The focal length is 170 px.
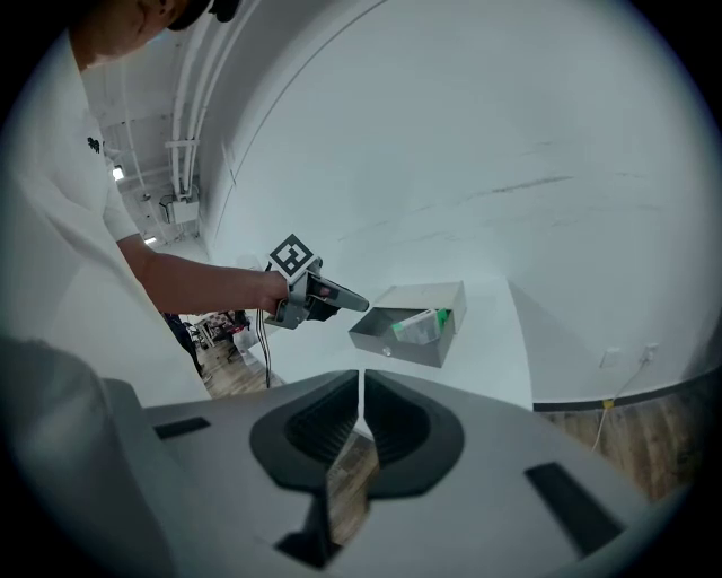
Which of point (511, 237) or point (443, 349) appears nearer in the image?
point (443, 349)

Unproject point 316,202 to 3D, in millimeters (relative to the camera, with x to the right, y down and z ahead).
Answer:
(-222, -422, 788)

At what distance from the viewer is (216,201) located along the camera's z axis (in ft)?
5.41

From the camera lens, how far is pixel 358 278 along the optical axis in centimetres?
82.8

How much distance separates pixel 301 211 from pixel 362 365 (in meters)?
0.85

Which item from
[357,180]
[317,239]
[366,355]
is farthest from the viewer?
[317,239]

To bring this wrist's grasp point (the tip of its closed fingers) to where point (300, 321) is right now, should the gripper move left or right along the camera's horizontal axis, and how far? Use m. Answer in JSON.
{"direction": "left", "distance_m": 0.097}

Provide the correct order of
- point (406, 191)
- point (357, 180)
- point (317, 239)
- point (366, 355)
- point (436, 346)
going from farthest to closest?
point (317, 239) > point (357, 180) > point (406, 191) > point (366, 355) > point (436, 346)

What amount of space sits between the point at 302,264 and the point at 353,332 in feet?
0.63

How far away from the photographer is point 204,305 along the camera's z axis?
0.23 m

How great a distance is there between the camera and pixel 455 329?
1.036ft

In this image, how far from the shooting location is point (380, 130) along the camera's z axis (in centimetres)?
49.3

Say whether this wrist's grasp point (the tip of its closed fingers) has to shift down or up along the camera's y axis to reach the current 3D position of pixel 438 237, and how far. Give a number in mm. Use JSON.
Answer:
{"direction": "up", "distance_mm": 227}

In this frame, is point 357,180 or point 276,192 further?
point 276,192

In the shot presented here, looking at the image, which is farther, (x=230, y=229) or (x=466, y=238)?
(x=230, y=229)

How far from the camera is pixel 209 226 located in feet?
7.21

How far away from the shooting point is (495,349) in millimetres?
242

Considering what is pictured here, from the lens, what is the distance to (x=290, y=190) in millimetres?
851

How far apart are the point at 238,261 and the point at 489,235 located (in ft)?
5.75

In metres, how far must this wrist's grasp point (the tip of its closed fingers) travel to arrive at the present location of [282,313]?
0.21

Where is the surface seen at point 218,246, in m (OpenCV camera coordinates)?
(-2.230, -0.635, 2.183)

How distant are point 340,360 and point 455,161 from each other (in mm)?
660

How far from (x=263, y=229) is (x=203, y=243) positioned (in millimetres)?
3326

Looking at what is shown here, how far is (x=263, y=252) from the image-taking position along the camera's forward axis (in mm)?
1306

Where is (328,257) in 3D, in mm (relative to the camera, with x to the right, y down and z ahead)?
(-170, -155, 887)

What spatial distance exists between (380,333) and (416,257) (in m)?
0.35

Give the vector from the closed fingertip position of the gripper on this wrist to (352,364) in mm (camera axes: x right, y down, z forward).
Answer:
(-11, 109, 237)
